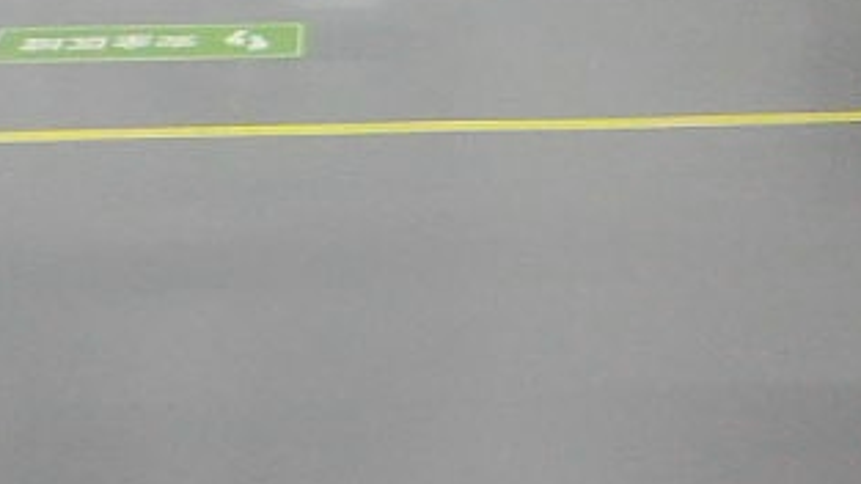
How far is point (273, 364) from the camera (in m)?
1.872
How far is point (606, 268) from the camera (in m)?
2.148
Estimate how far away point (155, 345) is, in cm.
194.3
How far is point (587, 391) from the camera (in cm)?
180.4
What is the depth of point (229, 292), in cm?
207.2
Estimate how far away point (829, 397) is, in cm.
179.2
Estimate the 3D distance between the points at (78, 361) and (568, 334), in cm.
69.2
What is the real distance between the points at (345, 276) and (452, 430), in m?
0.468
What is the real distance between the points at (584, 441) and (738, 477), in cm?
19.3
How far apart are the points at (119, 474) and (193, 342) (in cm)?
32.8
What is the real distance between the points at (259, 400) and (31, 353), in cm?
36.6
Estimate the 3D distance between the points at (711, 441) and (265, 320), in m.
0.675
